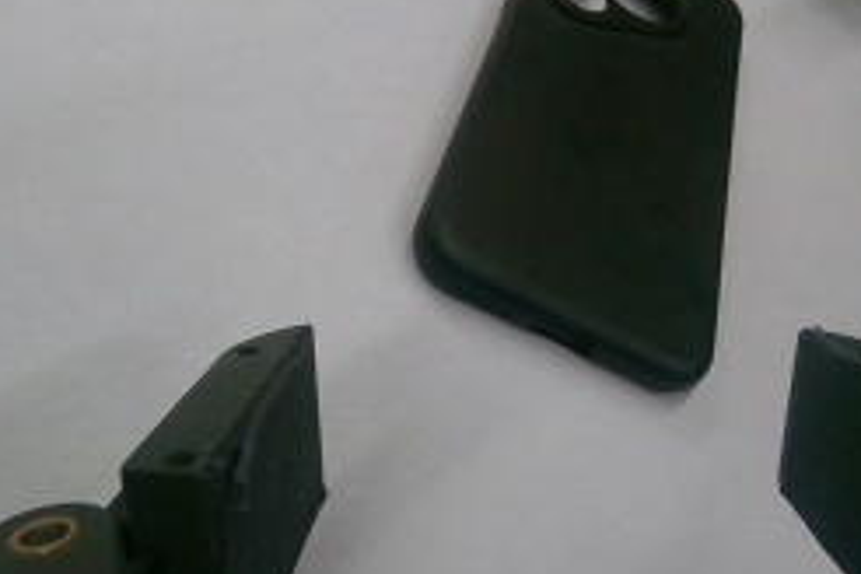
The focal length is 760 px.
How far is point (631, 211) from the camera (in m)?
0.192
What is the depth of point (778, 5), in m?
0.294
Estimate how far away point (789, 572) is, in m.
0.178
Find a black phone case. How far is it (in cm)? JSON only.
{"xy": [572, 218], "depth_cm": 18.3}
